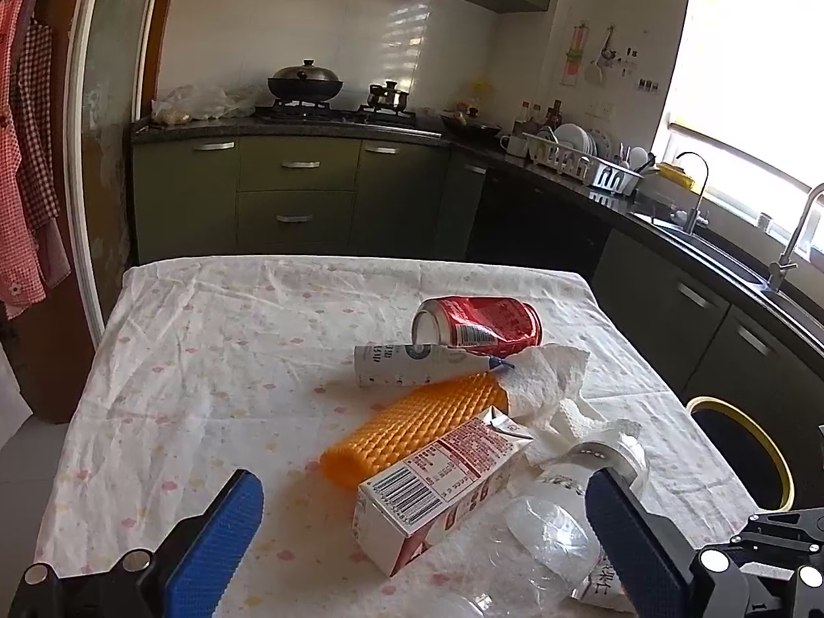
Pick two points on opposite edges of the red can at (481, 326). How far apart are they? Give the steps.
Physical size: about 12.0 cm
Edge pixels: (412, 324), (541, 328)
Size in the image = sqrt((541 - 412)^2 + (328 - 324)^2) = 129 px
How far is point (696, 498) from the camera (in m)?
0.292
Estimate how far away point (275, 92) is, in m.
1.313
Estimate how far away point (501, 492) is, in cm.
27.1
